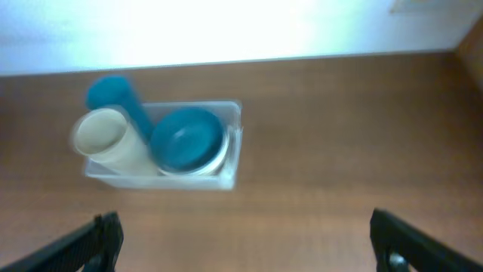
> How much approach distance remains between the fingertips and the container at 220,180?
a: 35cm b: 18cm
a
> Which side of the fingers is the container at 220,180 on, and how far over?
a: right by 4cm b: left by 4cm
b
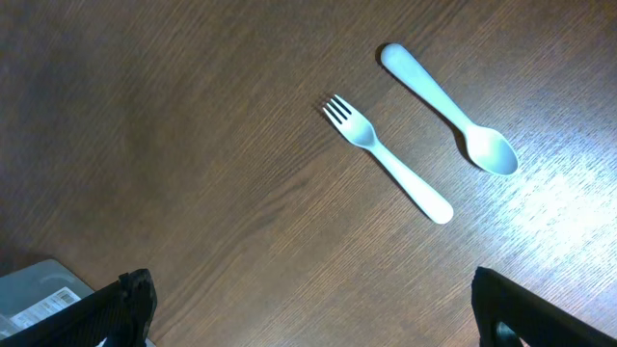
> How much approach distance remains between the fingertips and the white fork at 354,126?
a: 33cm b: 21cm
b
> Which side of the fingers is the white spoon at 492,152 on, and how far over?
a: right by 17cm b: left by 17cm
a
